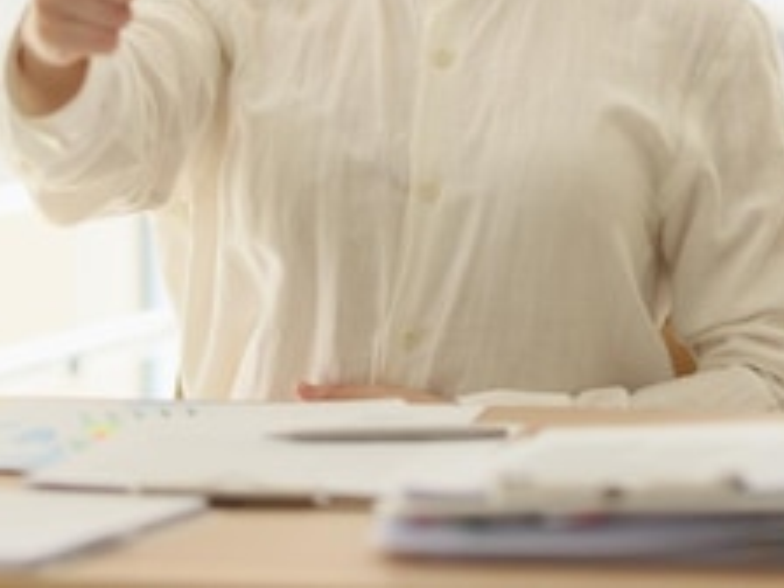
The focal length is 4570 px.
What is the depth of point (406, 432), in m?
2.482
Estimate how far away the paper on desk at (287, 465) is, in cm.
244.3
